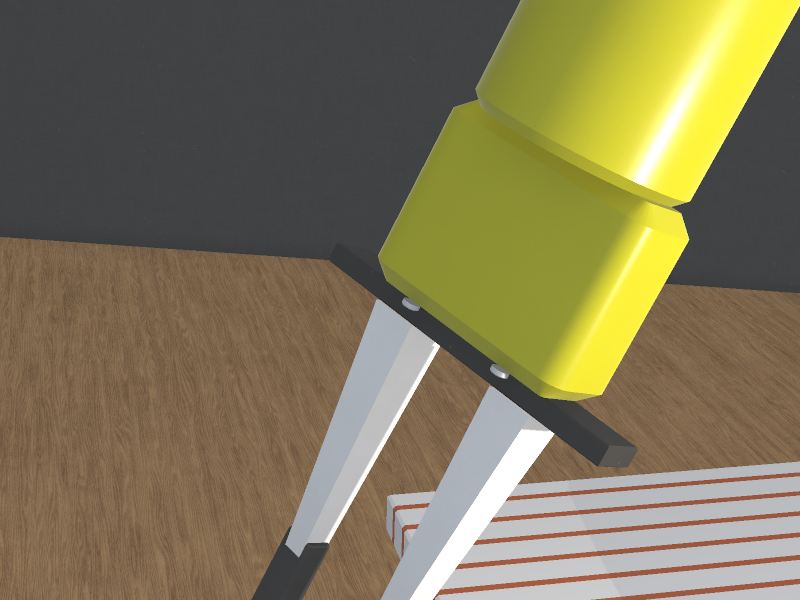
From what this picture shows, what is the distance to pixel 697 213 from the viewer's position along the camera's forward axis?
13.401ft

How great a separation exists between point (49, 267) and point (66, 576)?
1.74m

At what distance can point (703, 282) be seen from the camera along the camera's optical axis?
4.15 m

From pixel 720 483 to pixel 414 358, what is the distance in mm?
725

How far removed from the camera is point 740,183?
404.0 cm

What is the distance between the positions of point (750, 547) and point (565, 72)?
0.71 meters

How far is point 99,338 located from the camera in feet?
11.96

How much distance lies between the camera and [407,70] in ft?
13.35

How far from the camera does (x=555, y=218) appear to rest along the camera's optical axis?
0.36 meters

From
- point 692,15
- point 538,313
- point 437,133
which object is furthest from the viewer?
point 437,133

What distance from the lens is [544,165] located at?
0.36 metres

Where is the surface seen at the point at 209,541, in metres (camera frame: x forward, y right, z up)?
(2.696, -0.352, -0.446)

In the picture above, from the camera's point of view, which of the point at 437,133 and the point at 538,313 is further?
the point at 437,133

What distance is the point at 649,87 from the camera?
1.101 feet

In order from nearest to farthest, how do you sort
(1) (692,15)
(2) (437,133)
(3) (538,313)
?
(1) (692,15) → (3) (538,313) → (2) (437,133)

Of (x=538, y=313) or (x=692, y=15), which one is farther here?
(x=538, y=313)

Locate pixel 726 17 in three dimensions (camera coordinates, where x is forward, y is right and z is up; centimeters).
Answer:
(33.3, 7.4, 6.4)

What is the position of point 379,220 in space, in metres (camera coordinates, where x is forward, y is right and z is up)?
(4.225, -0.059, 0.230)

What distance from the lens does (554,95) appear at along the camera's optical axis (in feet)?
1.12

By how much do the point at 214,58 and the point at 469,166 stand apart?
3.86m

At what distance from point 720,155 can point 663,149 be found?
378.8 cm

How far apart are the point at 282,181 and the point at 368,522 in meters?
1.66
